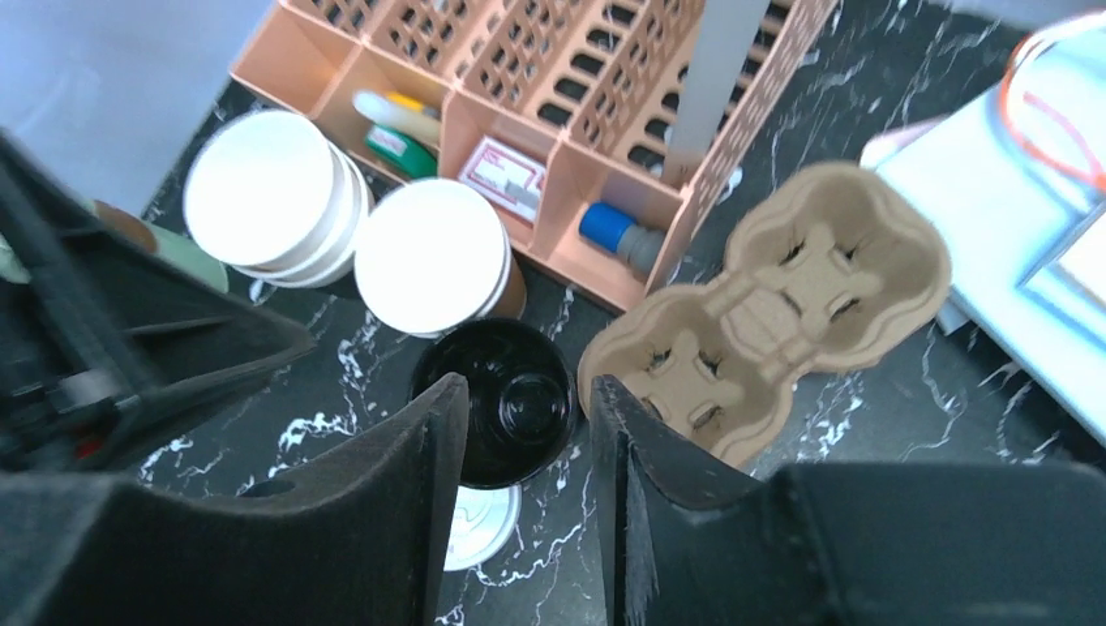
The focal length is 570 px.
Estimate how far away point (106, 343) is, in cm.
15.8
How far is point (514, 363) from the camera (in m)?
0.355
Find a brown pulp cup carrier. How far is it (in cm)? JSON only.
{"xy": [827, 287], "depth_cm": 34.8}
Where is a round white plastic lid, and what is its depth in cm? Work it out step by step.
Position in the image: (258, 188)
Edge pixels: (200, 246), (316, 129)
Size in pixels = √((316 − 200)² + (246 − 129)²) = 165 px
True size ≈ 8.7 cm
Distance = focal length × true size / size in pixels = 570 × 8.7 / 165 = 30.1 cm
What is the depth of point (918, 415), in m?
0.340
